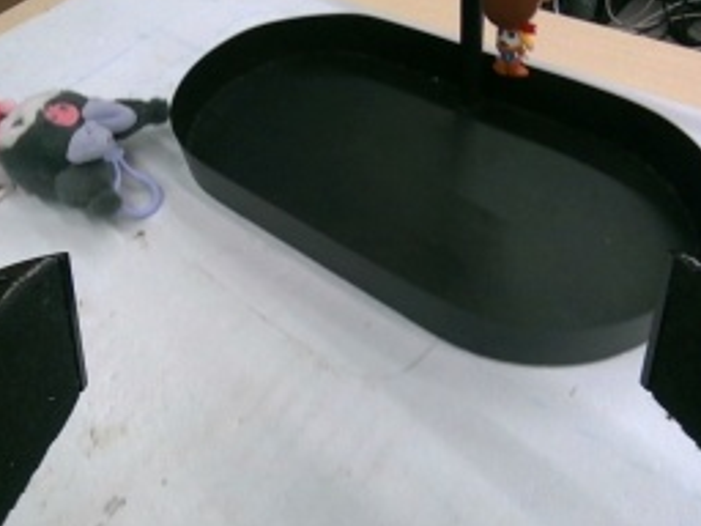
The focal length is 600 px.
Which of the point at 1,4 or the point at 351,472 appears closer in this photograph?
the point at 351,472

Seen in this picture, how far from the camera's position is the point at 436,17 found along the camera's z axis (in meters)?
0.455

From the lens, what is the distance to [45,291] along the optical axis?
78 mm

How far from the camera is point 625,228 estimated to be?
0.944 feet

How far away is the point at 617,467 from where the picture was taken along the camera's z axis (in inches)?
8.78

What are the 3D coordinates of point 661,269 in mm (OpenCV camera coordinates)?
(135, 3, 272)

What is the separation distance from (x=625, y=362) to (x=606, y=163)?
113 mm

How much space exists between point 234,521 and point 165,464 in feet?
0.126

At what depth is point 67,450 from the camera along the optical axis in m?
0.243

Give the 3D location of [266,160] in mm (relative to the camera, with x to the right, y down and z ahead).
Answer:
(-49, -60, 344)

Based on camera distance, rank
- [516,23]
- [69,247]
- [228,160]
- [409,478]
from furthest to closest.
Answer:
[228,160] > [69,247] > [516,23] > [409,478]

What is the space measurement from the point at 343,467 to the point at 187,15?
388mm

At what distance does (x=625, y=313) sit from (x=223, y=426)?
175mm

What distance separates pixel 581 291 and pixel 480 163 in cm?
9.2

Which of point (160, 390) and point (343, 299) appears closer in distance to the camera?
point (160, 390)

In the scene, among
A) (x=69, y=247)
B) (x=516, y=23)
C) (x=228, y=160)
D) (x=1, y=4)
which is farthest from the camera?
(x=1, y=4)

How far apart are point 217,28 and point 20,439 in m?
0.431

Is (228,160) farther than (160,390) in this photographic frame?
Yes

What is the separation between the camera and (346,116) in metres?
0.361

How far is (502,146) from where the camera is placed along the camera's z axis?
1.083 ft

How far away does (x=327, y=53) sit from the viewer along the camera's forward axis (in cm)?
39.7

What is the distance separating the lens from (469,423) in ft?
0.780

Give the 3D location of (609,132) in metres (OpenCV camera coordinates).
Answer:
(0.131, -0.067, 0.315)
